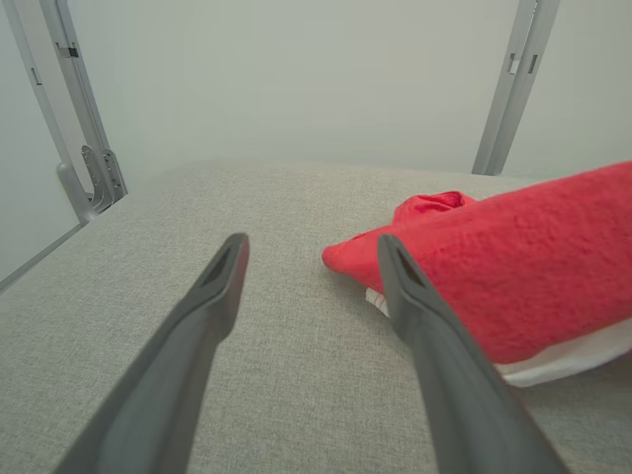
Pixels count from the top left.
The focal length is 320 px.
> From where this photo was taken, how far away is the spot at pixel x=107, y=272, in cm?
26.1 cm
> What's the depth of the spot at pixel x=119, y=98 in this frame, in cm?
72.1 cm
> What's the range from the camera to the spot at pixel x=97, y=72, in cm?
68.6 cm
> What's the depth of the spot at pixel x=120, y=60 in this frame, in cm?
66.5 cm
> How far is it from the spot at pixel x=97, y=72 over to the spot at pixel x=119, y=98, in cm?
6.9 cm
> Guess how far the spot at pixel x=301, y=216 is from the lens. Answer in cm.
32.7 cm
